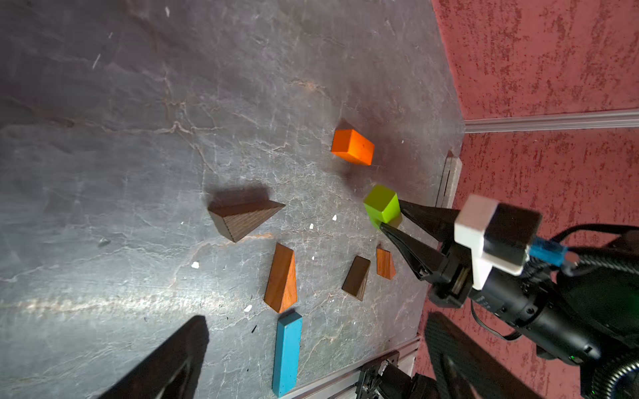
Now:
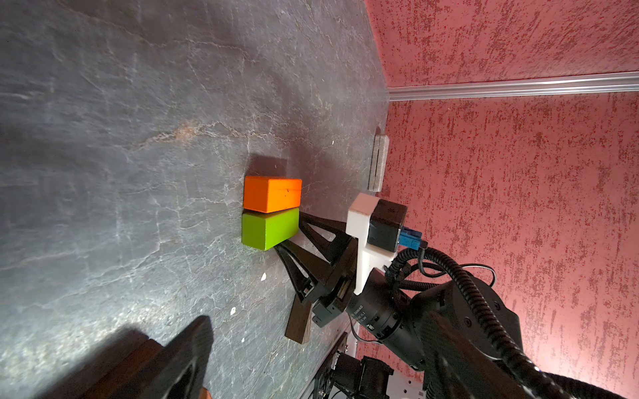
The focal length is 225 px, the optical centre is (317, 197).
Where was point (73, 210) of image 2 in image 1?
[259, 101]
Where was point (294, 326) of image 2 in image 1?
[351, 281]
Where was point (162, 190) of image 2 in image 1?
[293, 112]
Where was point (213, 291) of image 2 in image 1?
[303, 199]
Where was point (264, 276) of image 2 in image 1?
[335, 217]
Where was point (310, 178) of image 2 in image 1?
[380, 161]
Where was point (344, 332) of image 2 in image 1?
[396, 351]
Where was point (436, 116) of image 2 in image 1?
[520, 148]
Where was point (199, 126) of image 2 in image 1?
[317, 85]
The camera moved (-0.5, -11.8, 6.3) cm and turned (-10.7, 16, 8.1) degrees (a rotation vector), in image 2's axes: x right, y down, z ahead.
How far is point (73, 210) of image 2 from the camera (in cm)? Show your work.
Same point in image 1: (259, 101)
Lens distortion: small
Corrected for the turn = (259, 101) rotated by (10.7, -16, -8.1) degrees = (152, 45)
Disparity in y = 45 - 210 = -165 px
Pixels from centre = 45 - 197 = -152 px
Depth = (focal length * move down - pixels from centre * move ahead) / disparity = (225 * (-11.8) - (-152) * 6.3) / (-165) = (-2655 - (-957.6)) / (-165) = -1697.4 / (-165) = 10.3 cm
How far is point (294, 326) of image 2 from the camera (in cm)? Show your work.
Same point in image 1: (351, 281)
Lens distortion: small, but non-square pixels can throw off triangulation
Estimated depth ≈ 32.7 cm
